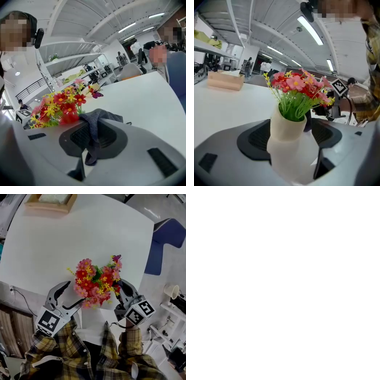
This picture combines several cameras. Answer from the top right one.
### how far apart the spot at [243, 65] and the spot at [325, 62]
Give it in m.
6.526m

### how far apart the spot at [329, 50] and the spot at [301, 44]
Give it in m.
1.478m

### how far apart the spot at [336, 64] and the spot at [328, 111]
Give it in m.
3.562m

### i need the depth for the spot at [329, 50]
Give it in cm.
171.6cm

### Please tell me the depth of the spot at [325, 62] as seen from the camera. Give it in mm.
2870mm

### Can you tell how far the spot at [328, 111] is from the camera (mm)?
187mm

